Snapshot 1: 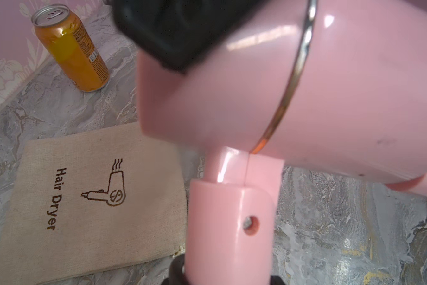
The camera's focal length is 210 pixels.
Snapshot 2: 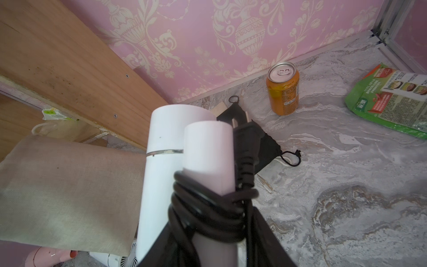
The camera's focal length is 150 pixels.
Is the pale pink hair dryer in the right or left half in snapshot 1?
Right.

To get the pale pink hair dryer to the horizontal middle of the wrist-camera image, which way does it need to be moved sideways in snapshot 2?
Right.

